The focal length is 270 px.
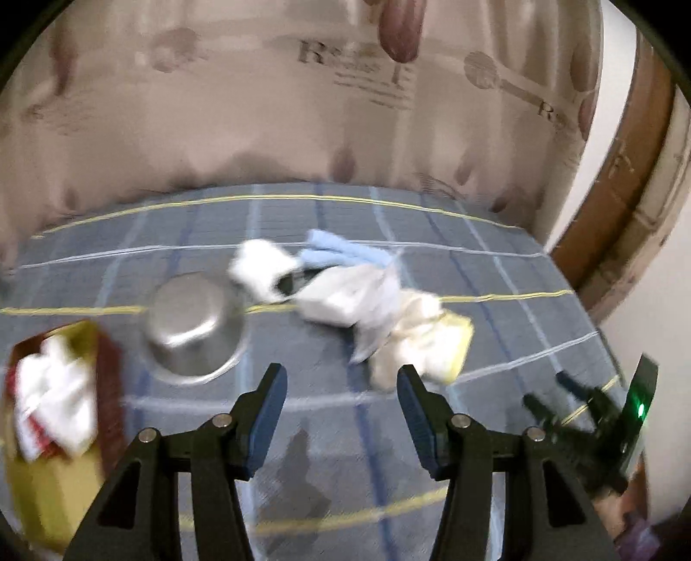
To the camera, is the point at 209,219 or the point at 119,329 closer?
the point at 119,329

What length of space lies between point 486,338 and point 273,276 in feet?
0.884

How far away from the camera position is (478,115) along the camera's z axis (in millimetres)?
367

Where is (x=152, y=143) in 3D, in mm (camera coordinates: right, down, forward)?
(-298, -246, 286)

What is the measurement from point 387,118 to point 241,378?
0.421 meters

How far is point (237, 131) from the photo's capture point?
33.3 cm

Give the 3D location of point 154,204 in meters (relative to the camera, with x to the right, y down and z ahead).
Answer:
(-0.328, -0.165, 0.362)

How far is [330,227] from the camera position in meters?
0.390

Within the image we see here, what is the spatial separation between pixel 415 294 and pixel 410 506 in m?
0.193

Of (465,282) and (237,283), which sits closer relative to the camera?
(237,283)

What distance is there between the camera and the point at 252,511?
14.7 cm

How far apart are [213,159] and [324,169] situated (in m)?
0.195

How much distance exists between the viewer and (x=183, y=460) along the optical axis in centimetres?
6.0

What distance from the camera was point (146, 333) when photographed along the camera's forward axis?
0.197 m

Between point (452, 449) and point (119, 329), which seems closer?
point (452, 449)

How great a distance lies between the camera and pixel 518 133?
15.38 inches

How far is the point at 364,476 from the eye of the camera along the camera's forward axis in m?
0.182
